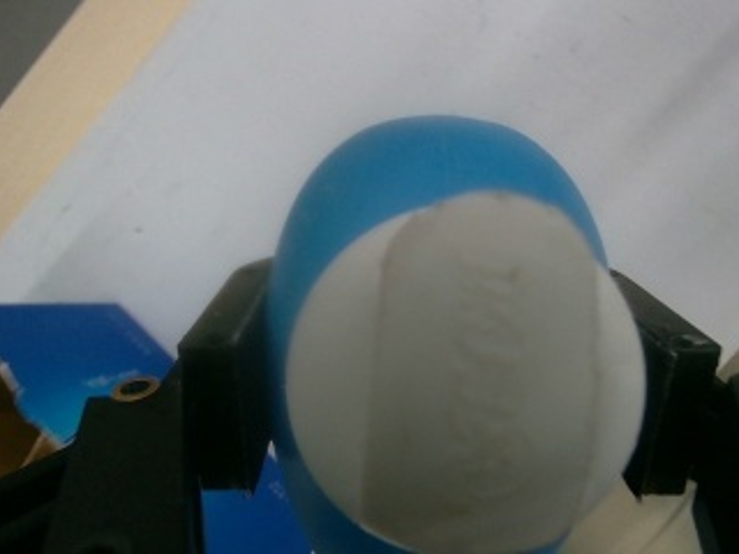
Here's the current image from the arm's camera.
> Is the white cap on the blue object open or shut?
The white cap is shut.
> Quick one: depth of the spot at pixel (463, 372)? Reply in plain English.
The spot at pixel (463, 372) sits 2.5 inches from the camera.
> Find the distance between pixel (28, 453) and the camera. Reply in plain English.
Pixel (28, 453) is at a depth of 13.8 inches.
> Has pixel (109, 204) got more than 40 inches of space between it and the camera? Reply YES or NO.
NO
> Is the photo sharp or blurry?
Somewhat blurry
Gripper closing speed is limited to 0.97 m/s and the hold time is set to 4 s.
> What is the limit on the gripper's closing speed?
0.97 m/s
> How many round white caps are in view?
There is one round white cap.
